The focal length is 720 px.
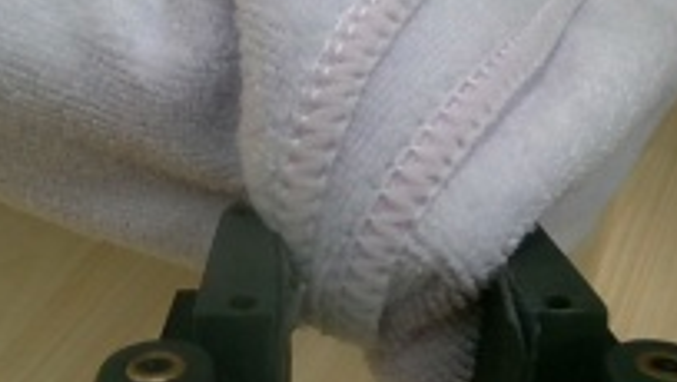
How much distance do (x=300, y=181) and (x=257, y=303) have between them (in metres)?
0.019

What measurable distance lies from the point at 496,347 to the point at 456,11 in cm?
4.2

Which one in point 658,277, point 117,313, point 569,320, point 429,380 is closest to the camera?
point 569,320

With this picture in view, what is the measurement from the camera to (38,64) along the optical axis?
92mm

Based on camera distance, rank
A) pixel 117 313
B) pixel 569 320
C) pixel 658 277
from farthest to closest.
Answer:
pixel 658 277 > pixel 117 313 > pixel 569 320

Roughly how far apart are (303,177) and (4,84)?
4.2cm

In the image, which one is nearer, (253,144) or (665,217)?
(253,144)

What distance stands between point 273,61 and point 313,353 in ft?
0.534

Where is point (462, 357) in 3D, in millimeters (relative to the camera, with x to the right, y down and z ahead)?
(16, 22, 97)

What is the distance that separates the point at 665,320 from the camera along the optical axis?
0.935 ft

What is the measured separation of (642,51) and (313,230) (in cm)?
5.2

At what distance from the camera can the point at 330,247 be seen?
9.1cm

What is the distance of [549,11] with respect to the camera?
0.099 meters

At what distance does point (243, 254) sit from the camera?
0.087m

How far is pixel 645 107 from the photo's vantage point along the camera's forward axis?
0.329ft

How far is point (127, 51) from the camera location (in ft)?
0.299

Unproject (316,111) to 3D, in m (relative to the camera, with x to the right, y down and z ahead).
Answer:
(-0.003, -0.010, 0.087)

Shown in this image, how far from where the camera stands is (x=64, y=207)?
0.113 metres

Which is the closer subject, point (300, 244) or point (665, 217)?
point (300, 244)

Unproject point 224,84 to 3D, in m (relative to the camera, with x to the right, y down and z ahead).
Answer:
(-0.015, -0.014, 0.094)

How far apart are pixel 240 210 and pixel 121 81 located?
0.023 meters

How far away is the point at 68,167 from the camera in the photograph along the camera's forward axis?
0.105m

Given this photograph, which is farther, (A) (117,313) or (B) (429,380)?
(A) (117,313)
